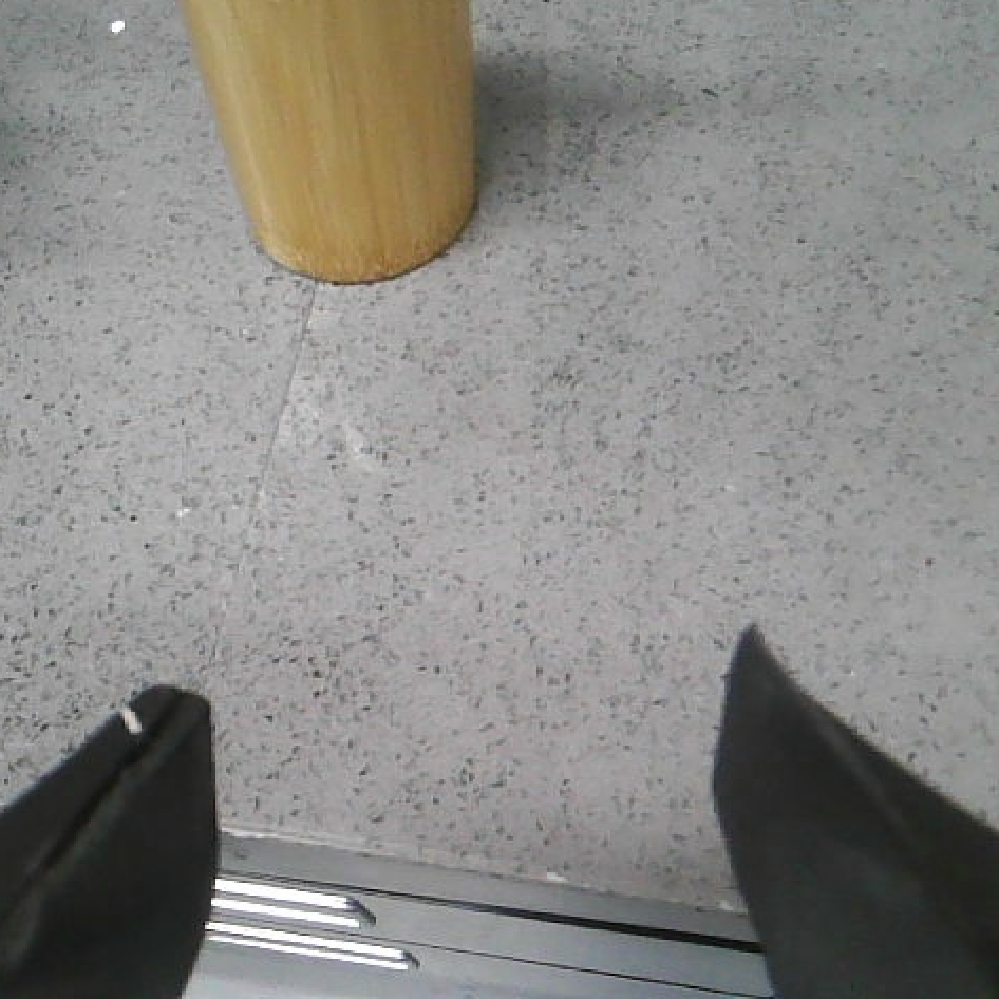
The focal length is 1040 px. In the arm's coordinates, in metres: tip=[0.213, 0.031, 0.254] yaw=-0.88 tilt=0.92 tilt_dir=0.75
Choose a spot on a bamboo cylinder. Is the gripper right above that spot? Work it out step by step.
Bamboo cylinder: pixel (341, 85)
Spot straight below the gripper: (522, 945)
Offset right in the picture ≈ -0.033 m
Offset up in the picture ≈ 0.196 m
Picture right, in the arm's axes = (cos(yaw), sin(yaw)) = (cos(-0.88), sin(-0.88)) = (0.637, -0.771)
Picture up, in the arm's axes = (-sin(yaw), cos(yaw)) = (0.771, 0.637)
Move = offset right · picture right + offset up · picture up = -0.033 · (0.637, -0.771) + 0.196 · (0.771, 0.637) = (0.130, 0.150) m
New position = tip + move = (0.213, 0.031) + (0.130, 0.150) = (0.343, 0.181) m
Length of the move = √(0.130² + 0.150²) = 0.198 m
Lined up (within 0.02 m)? 0.198 ≥ 0.02, so no
